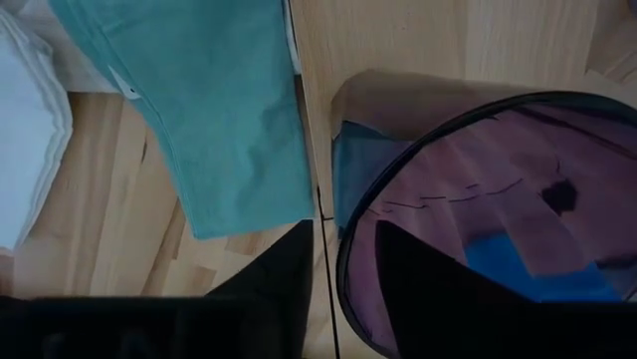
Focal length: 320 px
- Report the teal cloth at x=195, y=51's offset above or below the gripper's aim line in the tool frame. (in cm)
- up: 6.4 cm
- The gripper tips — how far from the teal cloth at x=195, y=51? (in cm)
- about 16.7 cm
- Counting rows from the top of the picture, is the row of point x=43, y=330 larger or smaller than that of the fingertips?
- larger
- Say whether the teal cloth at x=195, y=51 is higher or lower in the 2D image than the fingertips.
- higher
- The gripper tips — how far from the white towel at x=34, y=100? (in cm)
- about 24.9 cm
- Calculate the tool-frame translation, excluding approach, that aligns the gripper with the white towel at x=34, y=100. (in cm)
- left: 20.9 cm, then up: 3.4 cm
